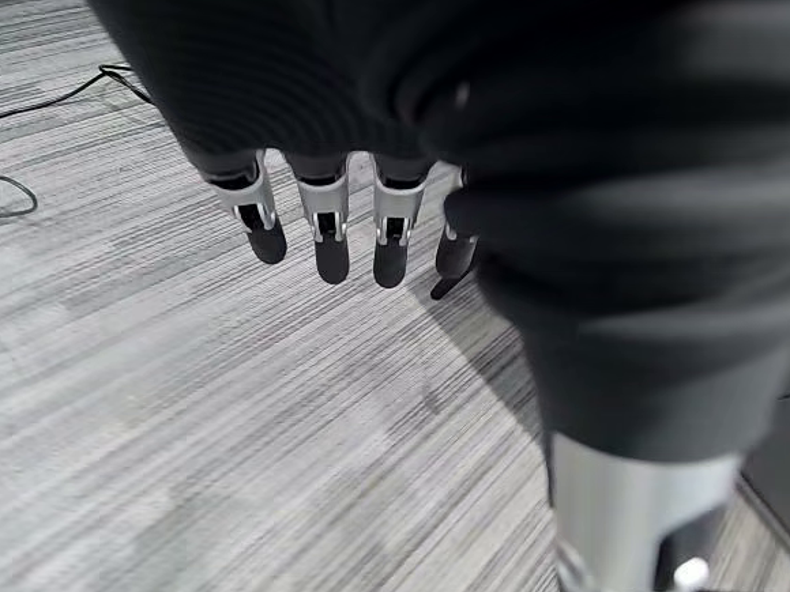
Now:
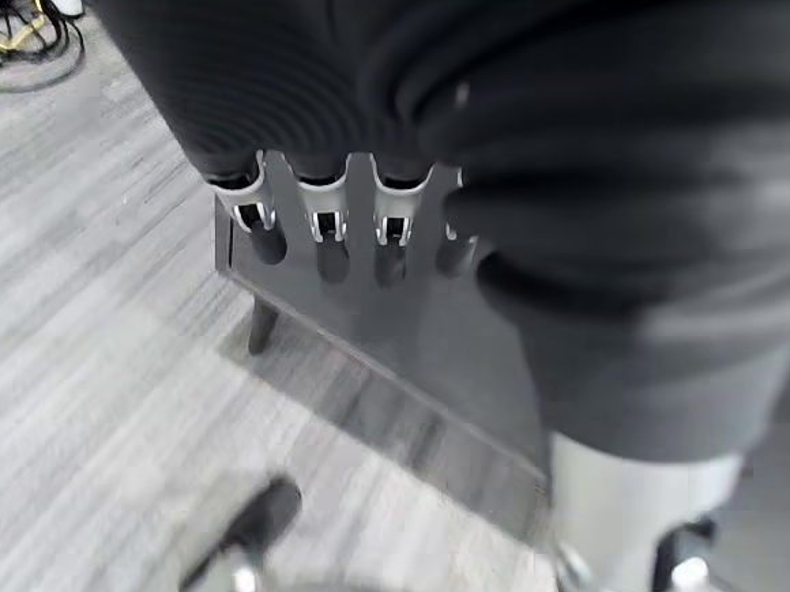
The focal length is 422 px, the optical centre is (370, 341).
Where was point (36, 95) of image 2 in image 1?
hidden
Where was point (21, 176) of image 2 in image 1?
hidden
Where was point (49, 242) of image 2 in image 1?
hidden
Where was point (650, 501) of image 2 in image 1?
on the gripper
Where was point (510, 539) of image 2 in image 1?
hidden
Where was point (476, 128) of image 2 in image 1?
on the gripper
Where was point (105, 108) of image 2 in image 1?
hidden
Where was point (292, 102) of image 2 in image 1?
on the gripper
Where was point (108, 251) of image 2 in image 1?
hidden
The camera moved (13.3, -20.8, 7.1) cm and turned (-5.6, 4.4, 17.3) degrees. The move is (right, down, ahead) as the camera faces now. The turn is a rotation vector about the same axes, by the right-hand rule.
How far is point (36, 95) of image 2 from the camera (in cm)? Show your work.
Same point in image 1: hidden, so can't triangulate
Depth ≈ 84.9 cm
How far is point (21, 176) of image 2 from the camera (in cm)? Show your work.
Same point in image 1: hidden, so can't triangulate
Depth ≈ 75.8 cm
